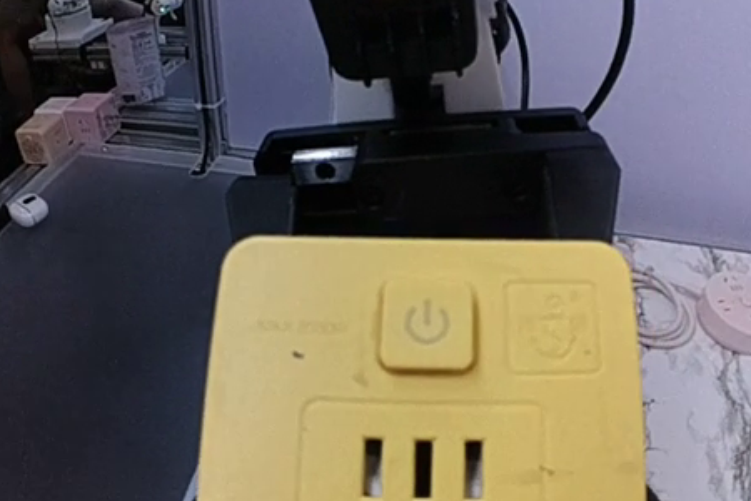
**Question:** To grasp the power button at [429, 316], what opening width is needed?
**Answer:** I'd say 11 millimeters.

